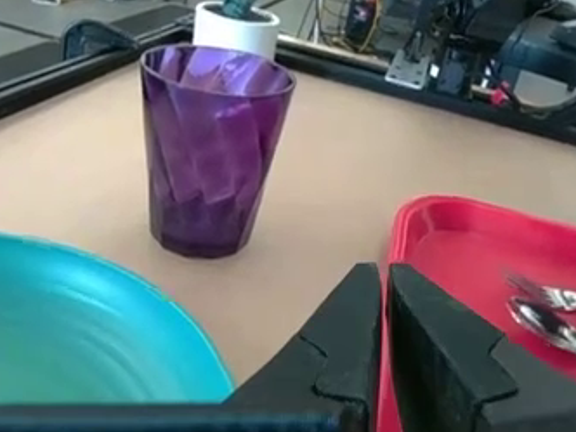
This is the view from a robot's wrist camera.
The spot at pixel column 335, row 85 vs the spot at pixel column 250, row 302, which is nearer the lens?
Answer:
The spot at pixel column 250, row 302
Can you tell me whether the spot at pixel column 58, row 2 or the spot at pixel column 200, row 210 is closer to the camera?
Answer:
The spot at pixel column 200, row 210
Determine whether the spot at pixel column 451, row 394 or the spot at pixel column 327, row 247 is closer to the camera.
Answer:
The spot at pixel column 451, row 394
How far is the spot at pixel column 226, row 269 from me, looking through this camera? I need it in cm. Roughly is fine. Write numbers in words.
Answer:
Thirty-seven centimetres
